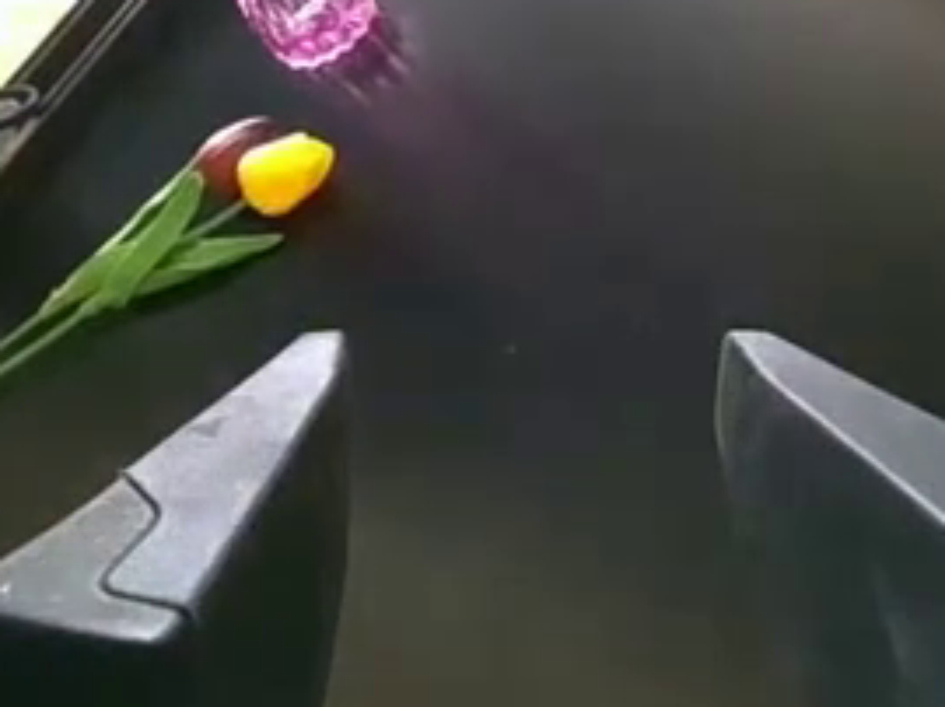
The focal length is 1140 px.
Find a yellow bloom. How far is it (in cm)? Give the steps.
Position in the image: (285, 166)
Edge pixels: (241, 194), (329, 151)
Size in pixels = √((329 − 241)² + (194 − 151)²) = 98 px
Actual size ≈ 4.8 cm
Distance = focal length × actual size ÷ size in pixels = 1140 × 4.8 ÷ 98 = 55.8 cm
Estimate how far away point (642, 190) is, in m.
0.481
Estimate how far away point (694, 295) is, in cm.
44.0
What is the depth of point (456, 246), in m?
0.512
